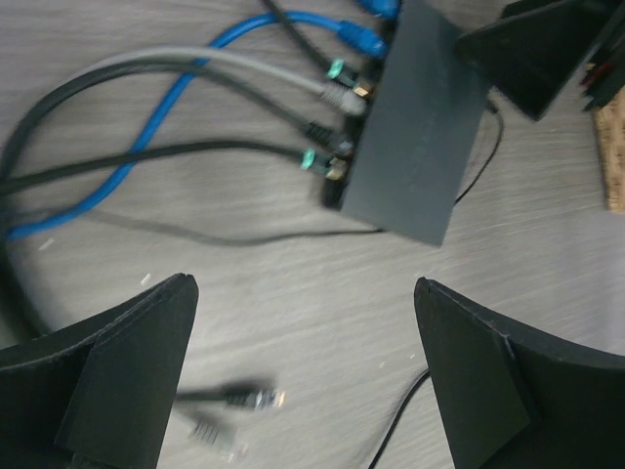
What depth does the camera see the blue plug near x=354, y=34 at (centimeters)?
25.4
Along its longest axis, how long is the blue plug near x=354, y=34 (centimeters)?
3.5
